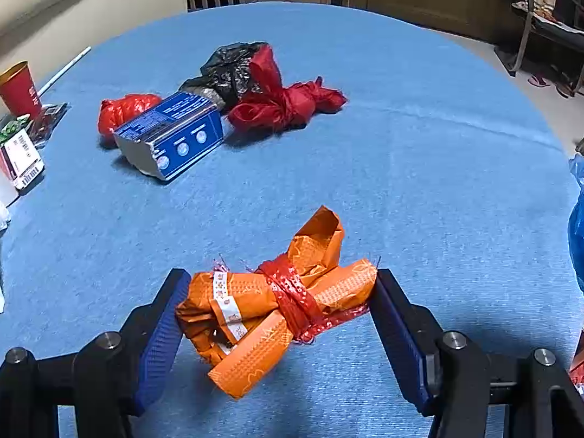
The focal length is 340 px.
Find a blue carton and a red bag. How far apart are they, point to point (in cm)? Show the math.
Blue carton: at (177, 131), depth ≈ 28.7 cm
Red bag: at (116, 111), depth ≈ 31.6 cm
Difference across the image ≈ 8.4 cm
Depth difference = 31.6 - 28.7 = 2.9 cm
Distance = sqrt(difference across the image^2 + depth difference^2) = sqrt(8.4^2 + 2.9^2) = 8.9 cm
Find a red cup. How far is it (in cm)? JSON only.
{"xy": [14, 85], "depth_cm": 35.9}
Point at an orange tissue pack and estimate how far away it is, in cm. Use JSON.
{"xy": [240, 320], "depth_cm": 9.6}
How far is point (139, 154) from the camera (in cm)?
28.5
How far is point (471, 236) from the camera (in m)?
0.24
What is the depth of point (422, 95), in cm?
38.0
